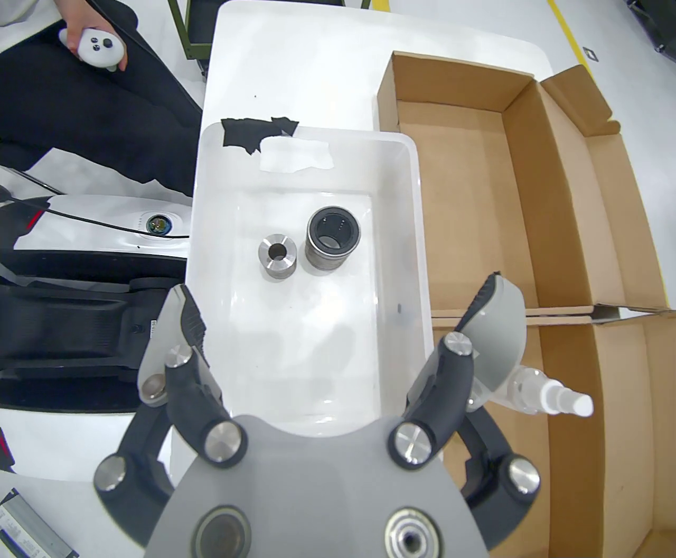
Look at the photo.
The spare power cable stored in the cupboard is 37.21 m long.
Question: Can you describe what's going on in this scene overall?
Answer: A gripper with two jaws is held over a white table with a white plastic tub holding two round, hollow parts. Open cardboard boxes sit to the right, with a clear bottle with a white top partly hidden behind the gripper. At the upper left, a person in dark trousers is holding a white controller.

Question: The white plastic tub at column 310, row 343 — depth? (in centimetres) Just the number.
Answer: 28.2

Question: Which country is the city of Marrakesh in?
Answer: Marrakesh is in Morocco.

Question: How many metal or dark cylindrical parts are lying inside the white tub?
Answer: There are two parts in the tub.

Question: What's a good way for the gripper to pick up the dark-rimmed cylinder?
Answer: Grip it gently around its outer sides.

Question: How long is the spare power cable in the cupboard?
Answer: 37.21 m

